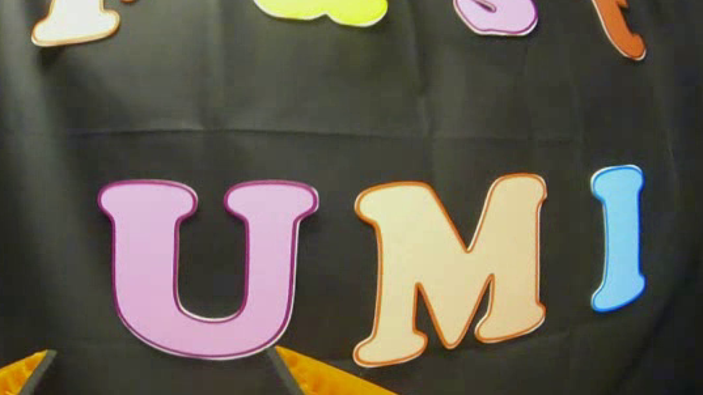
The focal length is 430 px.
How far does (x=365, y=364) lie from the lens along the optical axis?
22.15 inches

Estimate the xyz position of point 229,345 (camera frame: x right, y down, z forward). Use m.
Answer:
(-0.149, 0.234, 0.521)

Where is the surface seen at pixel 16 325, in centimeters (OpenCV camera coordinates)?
(-48.8, 25.1, 46.1)

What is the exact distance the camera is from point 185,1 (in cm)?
53.5

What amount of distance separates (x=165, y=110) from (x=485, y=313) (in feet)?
1.915

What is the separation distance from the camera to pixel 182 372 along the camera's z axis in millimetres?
511

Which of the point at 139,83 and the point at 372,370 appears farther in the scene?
the point at 372,370

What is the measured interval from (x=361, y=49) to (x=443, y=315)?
0.452m

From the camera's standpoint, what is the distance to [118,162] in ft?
1.635

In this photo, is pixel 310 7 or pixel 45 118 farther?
pixel 310 7

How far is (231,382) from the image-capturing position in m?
0.523

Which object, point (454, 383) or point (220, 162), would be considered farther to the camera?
point (454, 383)

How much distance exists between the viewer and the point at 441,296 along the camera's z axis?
22.92 inches

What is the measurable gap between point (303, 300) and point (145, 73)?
16.77 inches

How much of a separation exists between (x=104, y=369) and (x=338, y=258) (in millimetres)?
390

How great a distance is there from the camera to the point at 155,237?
0.502 metres

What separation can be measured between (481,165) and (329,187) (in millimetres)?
241

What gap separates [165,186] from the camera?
50.5 cm

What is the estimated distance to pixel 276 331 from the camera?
0.534m

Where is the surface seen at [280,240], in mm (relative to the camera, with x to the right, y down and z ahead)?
(-90, 63, 533)

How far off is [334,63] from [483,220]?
337 mm
